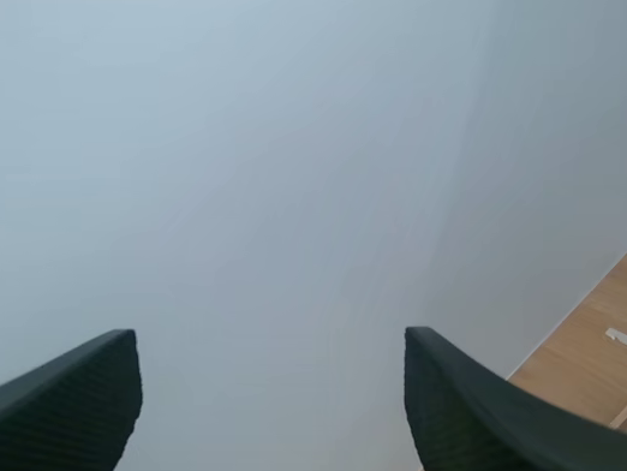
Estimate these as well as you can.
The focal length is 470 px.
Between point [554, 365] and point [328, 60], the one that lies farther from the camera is point [554, 365].
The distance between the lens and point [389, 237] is 51.0 cm.
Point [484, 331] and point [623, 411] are 17.0 cm apart.
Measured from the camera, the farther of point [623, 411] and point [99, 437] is point [623, 411].
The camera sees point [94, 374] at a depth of 9.7 cm.
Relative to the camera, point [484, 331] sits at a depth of 60.6 cm.
